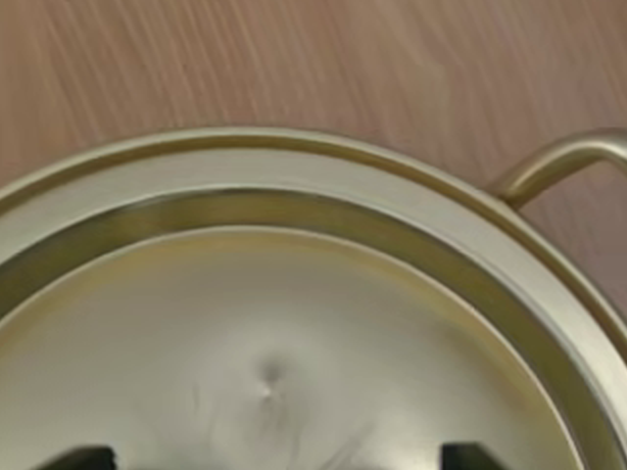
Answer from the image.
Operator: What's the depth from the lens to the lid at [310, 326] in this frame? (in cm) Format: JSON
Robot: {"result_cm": 14.1}
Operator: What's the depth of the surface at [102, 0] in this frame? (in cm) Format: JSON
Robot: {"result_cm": 24.0}
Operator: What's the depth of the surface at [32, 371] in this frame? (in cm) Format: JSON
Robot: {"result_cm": 14.1}
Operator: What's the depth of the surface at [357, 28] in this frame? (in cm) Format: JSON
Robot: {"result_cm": 24.1}
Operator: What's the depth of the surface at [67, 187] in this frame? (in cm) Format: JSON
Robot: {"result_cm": 14.8}
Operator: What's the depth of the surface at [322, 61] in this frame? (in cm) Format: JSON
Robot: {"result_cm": 23.6}
